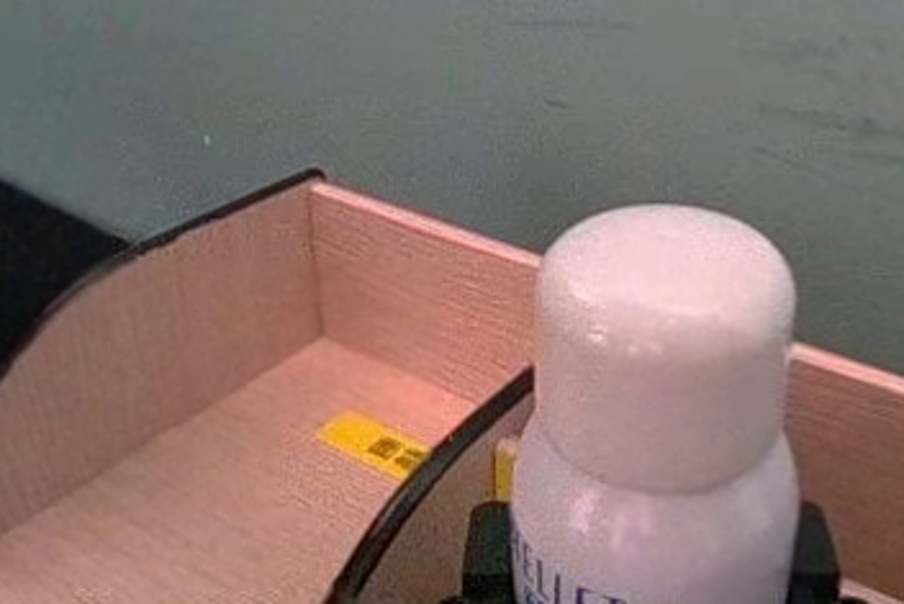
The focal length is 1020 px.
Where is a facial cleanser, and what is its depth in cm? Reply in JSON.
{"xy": [658, 451], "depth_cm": 12.3}
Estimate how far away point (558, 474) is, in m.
0.133
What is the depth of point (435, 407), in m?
0.292
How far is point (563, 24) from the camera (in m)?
0.334
